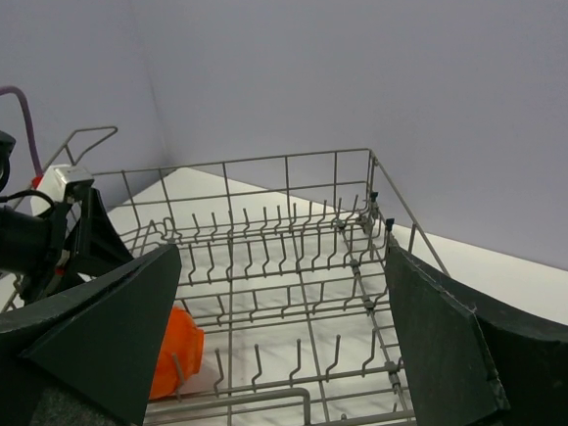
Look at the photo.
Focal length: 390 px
the surface at column 410, row 202 depth beyond the surface at column 128, row 417: 23.7 in
closer to viewer the surface at column 283, row 107 vs the surface at column 414, row 6: the surface at column 414, row 6
the surface at column 26, row 342 depth (from camera): 2.7 in
distance camera to the surface at column 242, row 223: 28.5 in
sensor-to-surface at column 11, row 46 distance: 26.1 in
